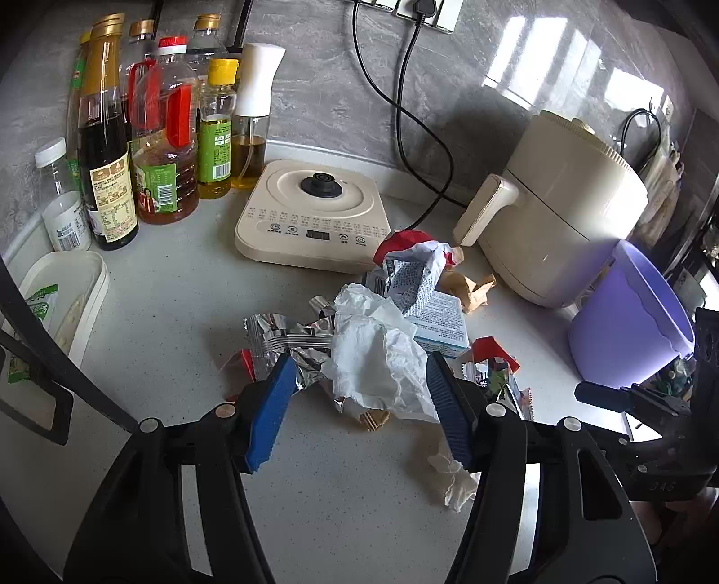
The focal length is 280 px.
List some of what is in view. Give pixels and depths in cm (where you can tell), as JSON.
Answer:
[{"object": "crumpled white paper", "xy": [378, 355], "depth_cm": 16.9}, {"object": "silver foil wrapper", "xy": [288, 337], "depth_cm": 16.7}, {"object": "cream air fryer", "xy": [562, 202], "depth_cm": 26.0}, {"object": "speckled counter", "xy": [180, 306], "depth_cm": 20.4}, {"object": "black cord", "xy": [418, 135]}]

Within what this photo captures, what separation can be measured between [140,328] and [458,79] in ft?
1.680

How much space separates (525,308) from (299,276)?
12.28 inches

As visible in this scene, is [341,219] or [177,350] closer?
[177,350]

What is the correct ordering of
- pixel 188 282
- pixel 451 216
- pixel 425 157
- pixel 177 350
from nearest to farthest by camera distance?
1. pixel 177 350
2. pixel 188 282
3. pixel 425 157
4. pixel 451 216

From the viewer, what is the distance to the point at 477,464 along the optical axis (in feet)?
0.204

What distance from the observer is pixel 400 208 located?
17.01 inches

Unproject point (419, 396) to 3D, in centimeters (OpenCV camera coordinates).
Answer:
(3.6, 6.3, 15.0)

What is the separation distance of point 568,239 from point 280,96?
0.446 m

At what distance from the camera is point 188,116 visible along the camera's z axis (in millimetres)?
200

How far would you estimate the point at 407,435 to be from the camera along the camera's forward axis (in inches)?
7.32

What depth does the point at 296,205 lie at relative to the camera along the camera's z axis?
30.7 cm

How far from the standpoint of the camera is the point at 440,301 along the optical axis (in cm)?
26.7

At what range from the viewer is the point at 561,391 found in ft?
0.833

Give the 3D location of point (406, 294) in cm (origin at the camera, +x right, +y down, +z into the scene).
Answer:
(3.7, 0.5, 21.5)

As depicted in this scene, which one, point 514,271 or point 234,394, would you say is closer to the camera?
point 234,394

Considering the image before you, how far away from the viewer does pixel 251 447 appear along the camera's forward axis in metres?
0.065

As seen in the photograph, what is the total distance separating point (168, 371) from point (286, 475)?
113 mm
